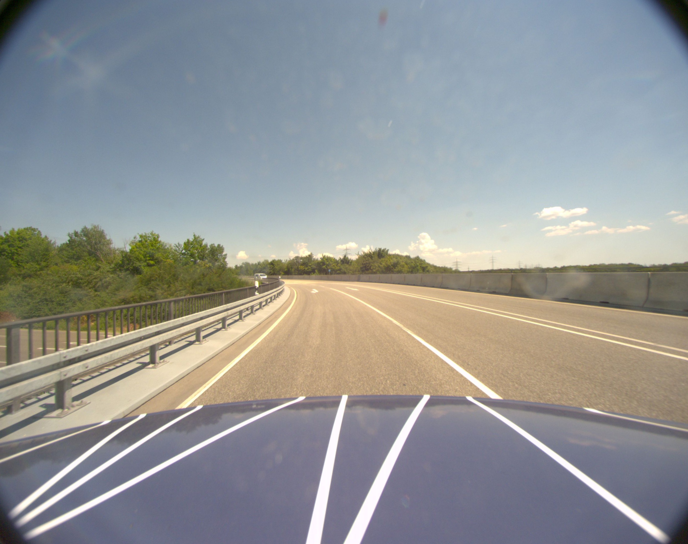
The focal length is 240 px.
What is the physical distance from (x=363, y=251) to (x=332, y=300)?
4098 centimetres

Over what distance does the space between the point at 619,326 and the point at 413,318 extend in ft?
17.4

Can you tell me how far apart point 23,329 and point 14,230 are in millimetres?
37519

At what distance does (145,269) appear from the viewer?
48.7 m

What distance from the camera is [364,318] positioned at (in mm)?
8925

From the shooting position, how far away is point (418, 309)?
10378mm

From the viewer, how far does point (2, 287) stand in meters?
44.3

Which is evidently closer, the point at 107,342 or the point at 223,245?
the point at 107,342

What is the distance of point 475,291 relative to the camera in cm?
1599

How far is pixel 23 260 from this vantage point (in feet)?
169

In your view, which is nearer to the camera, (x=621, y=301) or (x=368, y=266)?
(x=621, y=301)

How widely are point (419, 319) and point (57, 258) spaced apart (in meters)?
76.3

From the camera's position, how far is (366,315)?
967 centimetres

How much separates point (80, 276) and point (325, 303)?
178 feet

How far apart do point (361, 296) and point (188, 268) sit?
4232cm

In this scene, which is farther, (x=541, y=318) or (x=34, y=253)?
(x=34, y=253)

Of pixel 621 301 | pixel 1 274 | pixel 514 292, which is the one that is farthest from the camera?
pixel 1 274

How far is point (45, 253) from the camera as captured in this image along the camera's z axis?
48196mm

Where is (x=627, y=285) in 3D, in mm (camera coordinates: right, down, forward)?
(9669, 378, 8272)

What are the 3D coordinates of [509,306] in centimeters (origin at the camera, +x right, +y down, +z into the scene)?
(683, 134, 1007)

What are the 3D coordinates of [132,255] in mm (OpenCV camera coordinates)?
(-39888, -3525, 45215)

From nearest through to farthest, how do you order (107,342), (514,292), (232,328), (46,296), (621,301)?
(107,342)
(232,328)
(621,301)
(514,292)
(46,296)

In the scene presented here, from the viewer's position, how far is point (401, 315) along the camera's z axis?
9.24 m
